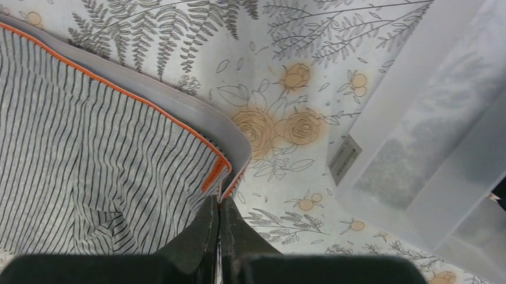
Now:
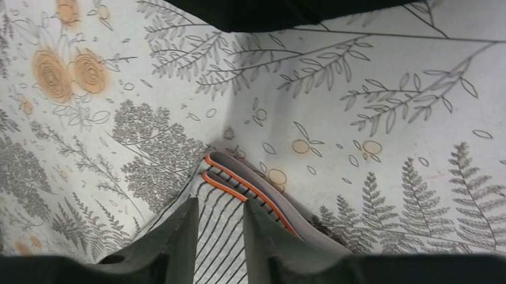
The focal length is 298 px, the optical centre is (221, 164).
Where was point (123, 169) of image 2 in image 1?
out of view
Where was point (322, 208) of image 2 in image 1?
[69, 29]
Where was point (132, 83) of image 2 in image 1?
out of view
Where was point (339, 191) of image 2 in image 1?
[72, 9]
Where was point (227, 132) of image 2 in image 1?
out of view
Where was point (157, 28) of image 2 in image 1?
out of view
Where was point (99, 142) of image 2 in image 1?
out of view
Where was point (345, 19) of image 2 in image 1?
out of view
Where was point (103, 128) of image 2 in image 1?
out of view
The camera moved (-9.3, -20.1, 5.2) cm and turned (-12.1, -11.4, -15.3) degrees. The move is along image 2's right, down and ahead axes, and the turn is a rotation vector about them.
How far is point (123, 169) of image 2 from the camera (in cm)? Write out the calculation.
In image 1: out of view, so can't triangulate
Estimated depth ≈ 22.7 cm
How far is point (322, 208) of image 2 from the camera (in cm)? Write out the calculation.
In image 1: (69, 29)
Lens distortion: small
With the camera's turn undone = (69, 29) rotated by (12.1, 11.4, 15.3) degrees = (173, -74)
Parallax in y = -74 - 208 = -282 px
Pixels from centre = -74 - 164 = -238 px
Depth = (focal length · move down - pixels from centre · move ahead) / parallax = (298 · (-20.1) - (-238) · 5.2) / (-282) = (-5989.8 - (-1237.6)) / (-282) = -4752.2 / (-282) = 16.9 cm
